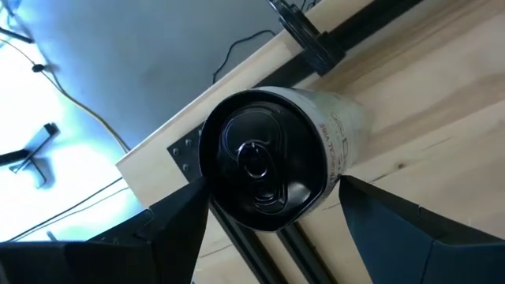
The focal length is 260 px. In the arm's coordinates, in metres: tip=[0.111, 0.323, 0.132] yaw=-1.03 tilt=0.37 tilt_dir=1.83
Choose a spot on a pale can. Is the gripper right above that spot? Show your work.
Pale can: pixel (271, 158)
Going straight down, the gripper lands at: (277, 188)
Error right in the picture ≈ -0.001 m
Error up in the picture ≈ 0.017 m
Picture right, in the arm's axes = (cos(yaw), sin(yaw)) = (cos(-1.03), sin(-1.03)) = (0.515, -0.857)
Picture up, in the arm's axes = (-sin(yaw), cos(yaw)) = (0.857, 0.515)
Move = error right × picture right + error up × picture up = -0.001 × (0.515, -0.857) + 0.017 × (0.857, 0.515) = (0.014, 0.010) m
Target = tip + move = (0.111, 0.323) + (0.014, 0.010) = (0.125, 0.333) m
Length of the move = √(0.014² + 0.010²) = 0.017 m
Lined up (within 0.02 m)? 0.017 < 0.02, so yes
